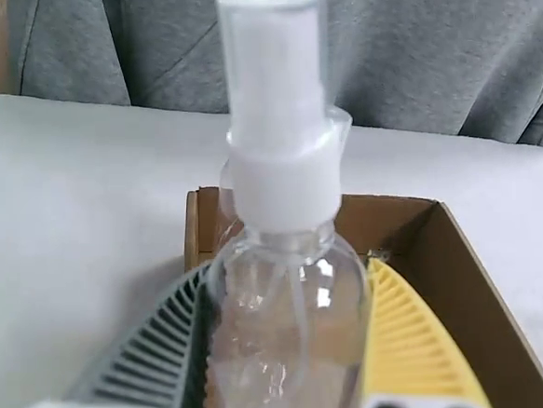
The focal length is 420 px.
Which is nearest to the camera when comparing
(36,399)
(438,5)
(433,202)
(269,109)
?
(269,109)

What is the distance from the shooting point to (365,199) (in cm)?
27.7

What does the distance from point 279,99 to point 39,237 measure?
0.850 feet

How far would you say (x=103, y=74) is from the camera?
413 mm

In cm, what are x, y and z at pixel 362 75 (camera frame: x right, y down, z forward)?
(9.2, -13.0, 42.8)

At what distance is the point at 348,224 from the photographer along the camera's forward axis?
11.45 inches

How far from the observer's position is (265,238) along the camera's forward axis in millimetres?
98

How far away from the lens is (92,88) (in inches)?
16.58

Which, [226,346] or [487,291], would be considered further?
[487,291]

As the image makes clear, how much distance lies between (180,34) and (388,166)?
227 mm

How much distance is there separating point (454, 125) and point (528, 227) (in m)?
0.168

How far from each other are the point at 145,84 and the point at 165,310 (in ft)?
1.178

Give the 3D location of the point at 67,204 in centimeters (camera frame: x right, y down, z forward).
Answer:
(-14.9, 0.0, 31.1)

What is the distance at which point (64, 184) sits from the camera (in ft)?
1.075

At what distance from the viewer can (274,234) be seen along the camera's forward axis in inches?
3.76

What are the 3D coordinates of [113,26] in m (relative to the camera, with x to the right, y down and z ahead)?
(-0.144, -0.162, 0.389)

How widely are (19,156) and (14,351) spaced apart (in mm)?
190

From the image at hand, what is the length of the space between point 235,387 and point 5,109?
41.0 centimetres

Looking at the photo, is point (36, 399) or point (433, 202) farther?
point (433, 202)

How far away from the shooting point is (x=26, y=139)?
0.370m

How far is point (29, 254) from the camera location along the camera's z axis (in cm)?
27.1

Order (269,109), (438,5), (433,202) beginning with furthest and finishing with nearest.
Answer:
(438,5), (433,202), (269,109)

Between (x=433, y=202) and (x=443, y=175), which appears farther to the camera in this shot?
(x=443, y=175)
